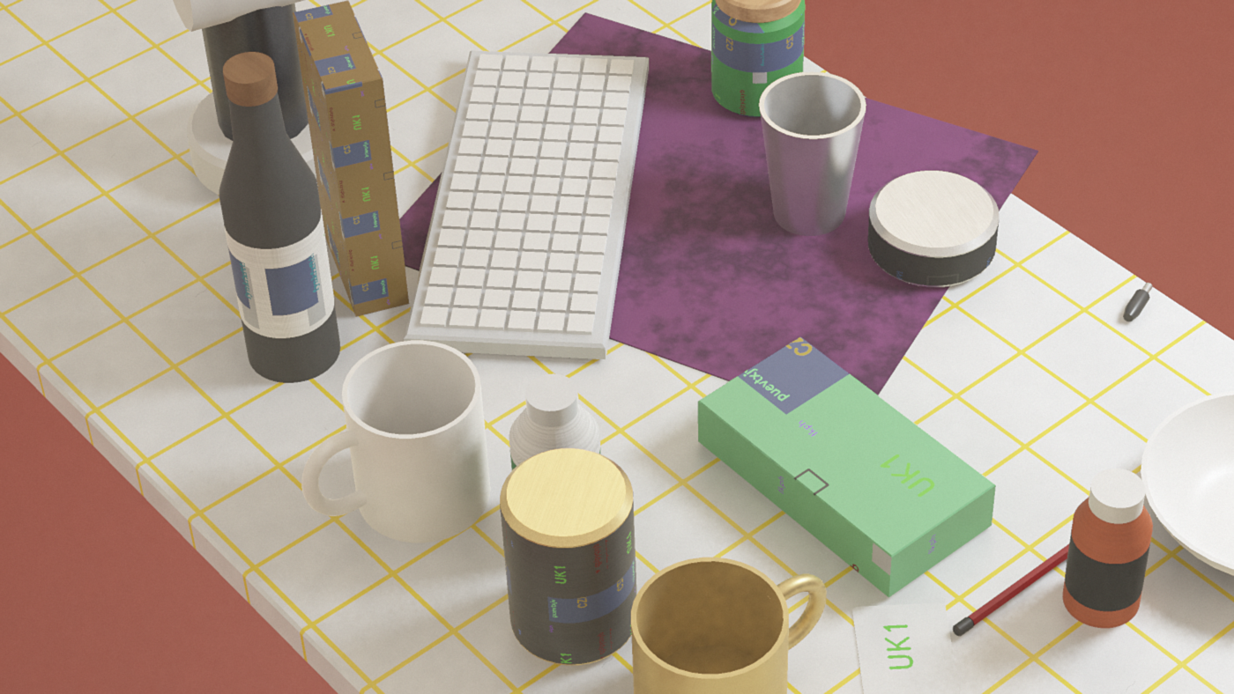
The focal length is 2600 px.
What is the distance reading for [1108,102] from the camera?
3220mm

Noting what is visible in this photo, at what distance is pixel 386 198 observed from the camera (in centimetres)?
164.2

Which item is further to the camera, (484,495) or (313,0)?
(313,0)

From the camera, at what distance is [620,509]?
1.424 meters

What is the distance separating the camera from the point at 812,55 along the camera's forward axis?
330.5 cm

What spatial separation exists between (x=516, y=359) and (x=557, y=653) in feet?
0.841

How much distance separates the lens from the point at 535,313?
1.672 meters

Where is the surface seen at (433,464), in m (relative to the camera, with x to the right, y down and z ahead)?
(-0.107, 0.069, 1.513)

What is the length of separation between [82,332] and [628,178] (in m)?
0.379

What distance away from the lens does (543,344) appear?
1658mm

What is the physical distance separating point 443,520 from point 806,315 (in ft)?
0.962

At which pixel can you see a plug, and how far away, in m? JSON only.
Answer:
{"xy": [1137, 303], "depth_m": 1.674}

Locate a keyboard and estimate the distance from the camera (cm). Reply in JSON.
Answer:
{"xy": [531, 206], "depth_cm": 174.8}

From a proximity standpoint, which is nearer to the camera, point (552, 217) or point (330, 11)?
point (330, 11)

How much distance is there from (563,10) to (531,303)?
340mm

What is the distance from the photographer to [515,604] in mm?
1472

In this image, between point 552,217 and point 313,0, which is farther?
point 313,0

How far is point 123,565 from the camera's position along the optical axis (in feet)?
8.918

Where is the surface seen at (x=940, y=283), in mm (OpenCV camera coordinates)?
(211, -42, 1695)
